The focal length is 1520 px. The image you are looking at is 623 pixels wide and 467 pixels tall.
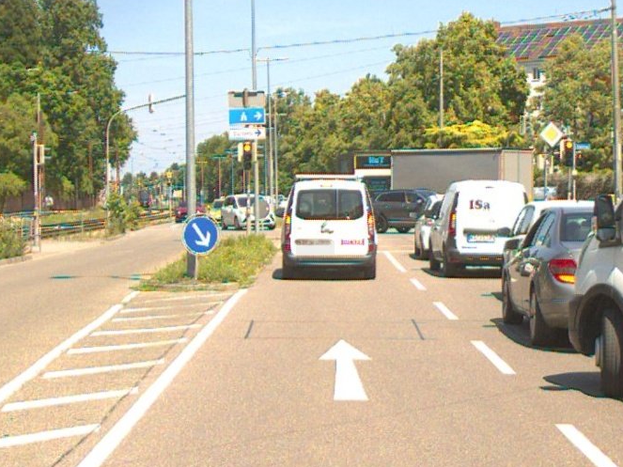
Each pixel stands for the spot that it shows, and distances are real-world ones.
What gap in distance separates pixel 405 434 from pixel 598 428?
138 cm

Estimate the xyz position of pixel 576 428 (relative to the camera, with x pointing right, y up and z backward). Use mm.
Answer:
(1795, -1256, -10266)

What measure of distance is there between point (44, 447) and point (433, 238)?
22873mm

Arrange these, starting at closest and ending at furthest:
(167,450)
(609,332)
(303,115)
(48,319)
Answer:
(167,450) → (609,332) → (48,319) → (303,115)

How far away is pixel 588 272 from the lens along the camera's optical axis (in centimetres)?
1244

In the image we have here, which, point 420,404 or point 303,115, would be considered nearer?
point 420,404

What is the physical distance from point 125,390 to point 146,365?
5.90 ft

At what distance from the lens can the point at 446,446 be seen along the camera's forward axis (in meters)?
9.41

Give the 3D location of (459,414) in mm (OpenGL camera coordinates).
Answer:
(1053, -1226, -10753)

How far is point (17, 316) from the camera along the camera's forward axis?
20.0 m

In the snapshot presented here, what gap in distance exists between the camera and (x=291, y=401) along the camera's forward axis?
1152 centimetres

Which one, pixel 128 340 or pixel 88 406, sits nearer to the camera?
pixel 88 406

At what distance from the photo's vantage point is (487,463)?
879 cm

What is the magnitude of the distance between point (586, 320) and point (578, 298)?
190mm

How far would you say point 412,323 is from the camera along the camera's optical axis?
1890 centimetres

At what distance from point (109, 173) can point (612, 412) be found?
66.4m

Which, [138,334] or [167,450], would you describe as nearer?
[167,450]

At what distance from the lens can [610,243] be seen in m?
12.0

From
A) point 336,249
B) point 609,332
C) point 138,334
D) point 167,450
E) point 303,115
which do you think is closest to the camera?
point 167,450

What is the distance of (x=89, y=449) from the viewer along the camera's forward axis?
30.2ft

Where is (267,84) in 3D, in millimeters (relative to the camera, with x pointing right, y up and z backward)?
(-1442, 4639, -49506)

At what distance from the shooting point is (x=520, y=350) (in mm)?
15444

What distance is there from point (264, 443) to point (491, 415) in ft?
6.55
